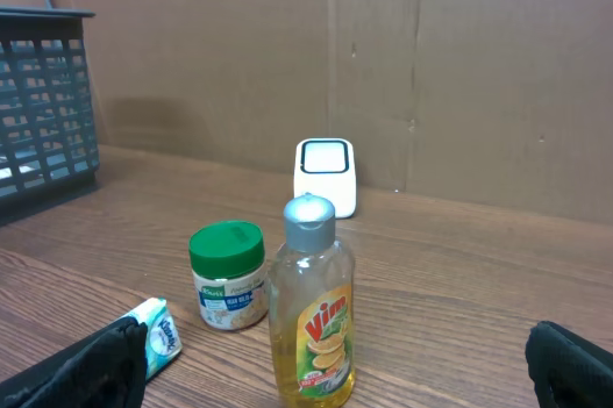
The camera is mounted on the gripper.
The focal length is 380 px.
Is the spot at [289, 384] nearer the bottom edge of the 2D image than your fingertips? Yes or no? Yes.
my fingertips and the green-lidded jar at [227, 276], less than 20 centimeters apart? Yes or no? No.
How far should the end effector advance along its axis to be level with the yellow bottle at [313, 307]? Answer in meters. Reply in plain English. In the pointing direction, the distance still to close between the jaws and the yellow bottle at [313, 307] is 0.111 meters.
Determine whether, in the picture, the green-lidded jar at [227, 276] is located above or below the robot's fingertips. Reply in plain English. The green-lidded jar at [227, 276] appears above the robot's fingertips in the picture.
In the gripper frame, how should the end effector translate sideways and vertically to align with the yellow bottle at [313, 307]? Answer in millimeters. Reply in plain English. The in-plane displacement from the gripper axis to the yellow bottle at [313, 307] amounts to 22 millimeters to the left and 85 millimeters down.
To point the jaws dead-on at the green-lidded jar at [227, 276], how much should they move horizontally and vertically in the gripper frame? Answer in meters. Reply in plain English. To center the green-lidded jar at [227, 276] on the tool axis, the gripper moves 0.105 meters to the left and 0.122 meters down.
